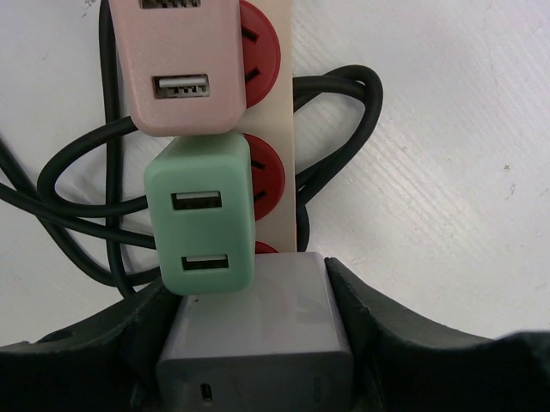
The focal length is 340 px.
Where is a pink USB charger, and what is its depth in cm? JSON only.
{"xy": [180, 46], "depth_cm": 7.1}
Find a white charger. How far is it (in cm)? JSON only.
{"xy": [264, 348], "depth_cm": 8.7}
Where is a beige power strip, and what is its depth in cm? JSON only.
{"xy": [268, 120], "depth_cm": 12.6}
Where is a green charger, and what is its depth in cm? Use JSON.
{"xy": [199, 179], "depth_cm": 8.1}
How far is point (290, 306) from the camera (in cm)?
10.4
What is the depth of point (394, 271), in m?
0.189
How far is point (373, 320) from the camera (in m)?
0.081
